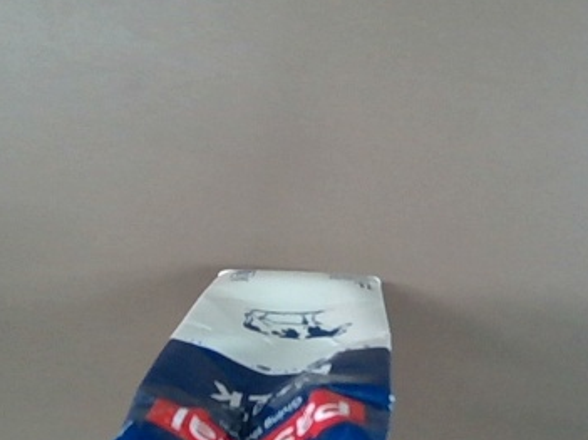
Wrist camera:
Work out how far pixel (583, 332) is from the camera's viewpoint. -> Around 0.324 meters.
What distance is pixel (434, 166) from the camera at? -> That's 0.320 meters.
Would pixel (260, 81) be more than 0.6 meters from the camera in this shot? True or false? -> false
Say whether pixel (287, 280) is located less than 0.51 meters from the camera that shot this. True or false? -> true
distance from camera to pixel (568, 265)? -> The depth is 0.321 meters.
